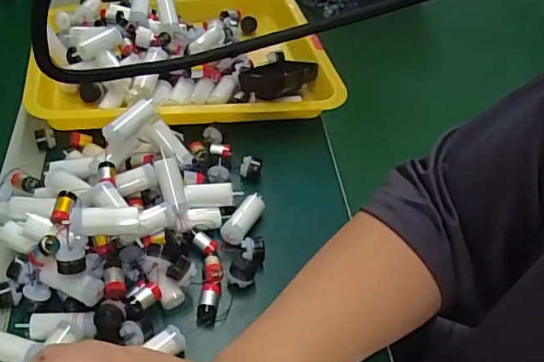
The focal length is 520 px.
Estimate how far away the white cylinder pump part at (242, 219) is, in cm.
46.2
